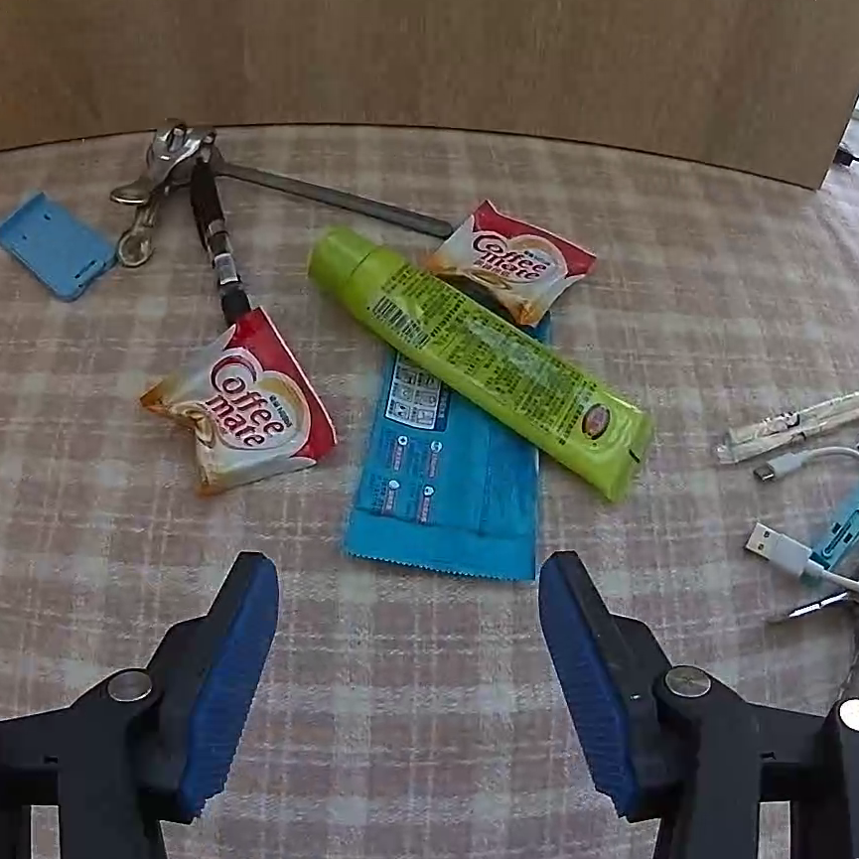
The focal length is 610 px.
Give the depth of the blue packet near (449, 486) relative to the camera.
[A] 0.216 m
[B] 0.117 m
A
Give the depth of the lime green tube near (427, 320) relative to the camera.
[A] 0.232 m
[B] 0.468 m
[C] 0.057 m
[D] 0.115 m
A
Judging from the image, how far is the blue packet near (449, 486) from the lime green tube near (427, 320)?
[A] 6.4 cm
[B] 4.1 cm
A
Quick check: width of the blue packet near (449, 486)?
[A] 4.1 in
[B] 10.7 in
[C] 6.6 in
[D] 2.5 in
D
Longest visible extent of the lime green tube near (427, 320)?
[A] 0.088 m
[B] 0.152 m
B
